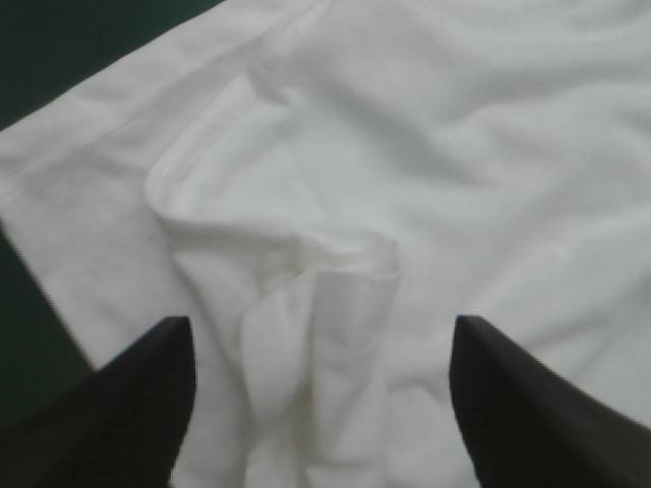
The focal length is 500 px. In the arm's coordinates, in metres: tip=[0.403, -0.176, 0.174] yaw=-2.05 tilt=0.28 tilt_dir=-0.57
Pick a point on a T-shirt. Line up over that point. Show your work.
T-shirt: pixel (336, 276)
Where the gripper would land: (320, 281)
Error right in the picture ≈ 0.006 m
Error up in the picture ≈ 0.003 m
Picture right, in the arm's axes = (cos(yaw), sin(yaw)) = (cos(-2.05), sin(-2.05)) = (-0.461, -0.887)
Picture up, in the arm's axes = (-sin(yaw), cos(yaw)) = (0.887, -0.461)
Move = error right · picture right + error up · picture up = 0.006 · (-0.461, -0.887) + 0.003 · (0.887, -0.461) = (0.000, -0.007) m
New position = tip + move = (0.403, -0.176) + (0.000, -0.007) = (0.403, -0.183) m
Length of the move = √(0.000² + (-0.007)²) = 0.007 m
Lined up before moving (within 0.02 m)? 0.007 < 0.02, so yes
